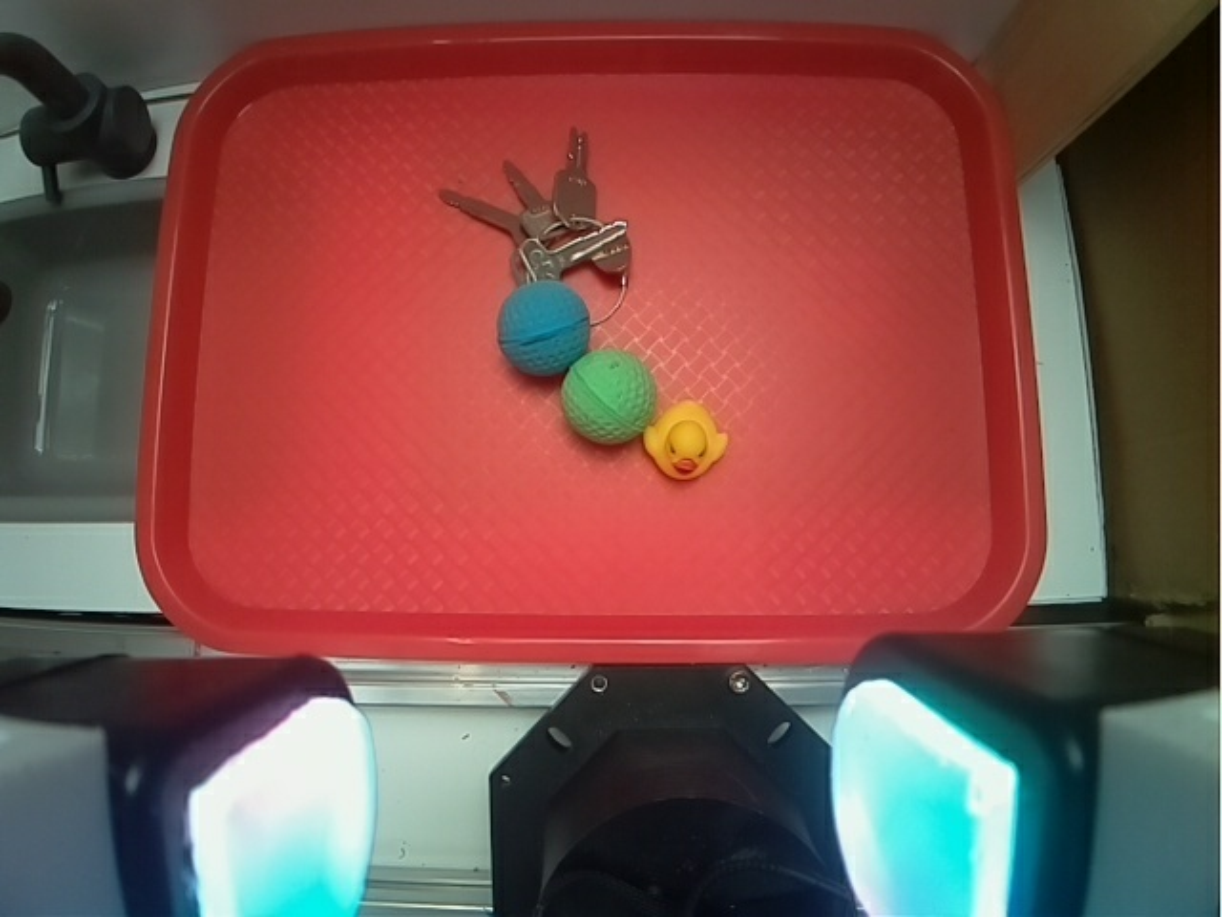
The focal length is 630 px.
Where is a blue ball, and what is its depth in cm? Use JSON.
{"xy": [545, 331], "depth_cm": 25.7}
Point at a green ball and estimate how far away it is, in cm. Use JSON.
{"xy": [608, 400], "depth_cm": 25.6}
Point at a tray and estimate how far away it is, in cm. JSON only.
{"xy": [251, 554], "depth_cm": 28.6}
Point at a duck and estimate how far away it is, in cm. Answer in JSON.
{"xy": [686, 440], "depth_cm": 26.0}
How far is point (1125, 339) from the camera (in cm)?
26.4
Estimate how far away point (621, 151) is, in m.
0.296
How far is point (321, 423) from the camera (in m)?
0.290
